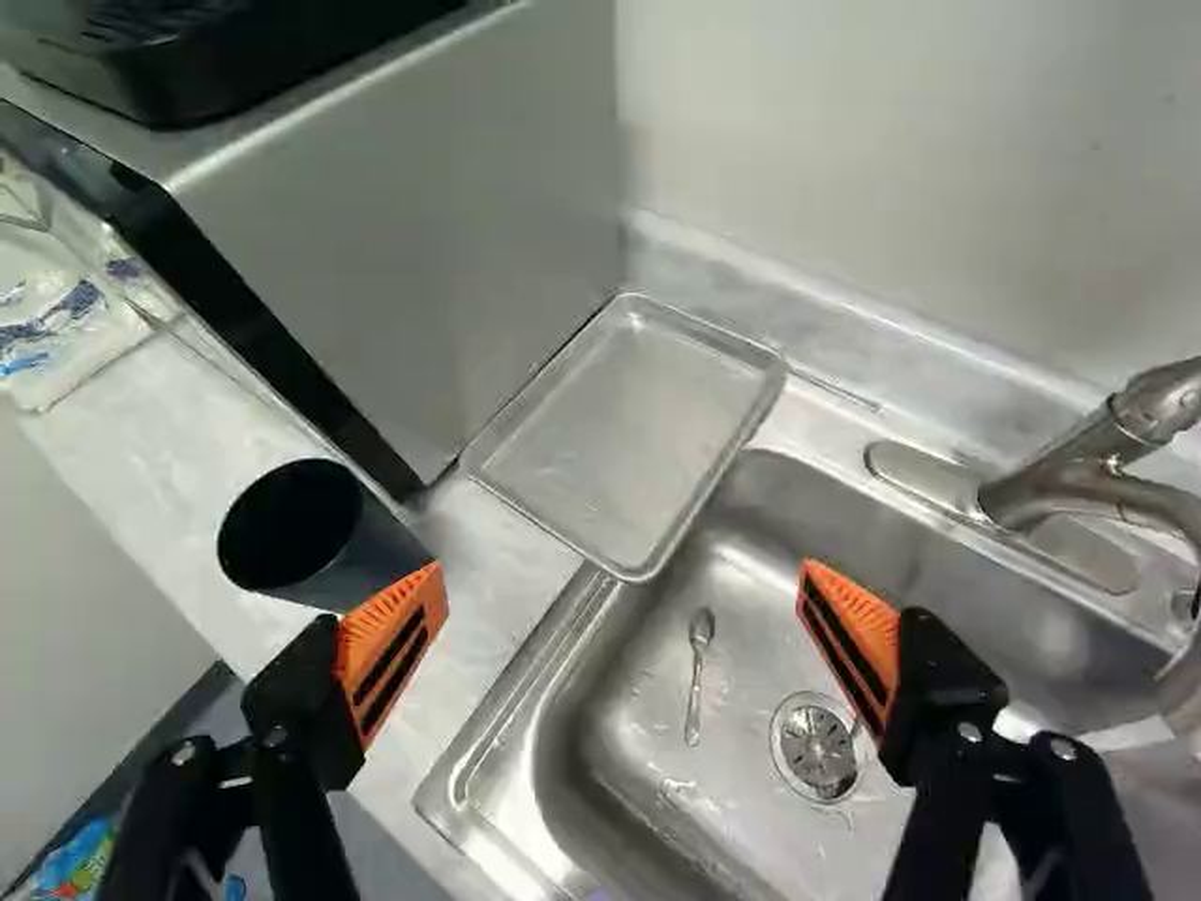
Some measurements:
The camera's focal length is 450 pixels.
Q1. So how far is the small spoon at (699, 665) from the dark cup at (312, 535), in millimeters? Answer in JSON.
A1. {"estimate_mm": 459}

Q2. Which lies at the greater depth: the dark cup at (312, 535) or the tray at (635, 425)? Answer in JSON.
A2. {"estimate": "tray"}

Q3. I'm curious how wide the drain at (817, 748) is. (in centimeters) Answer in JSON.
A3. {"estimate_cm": 10.0}

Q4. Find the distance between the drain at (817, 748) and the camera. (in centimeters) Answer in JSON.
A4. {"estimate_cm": 54.1}

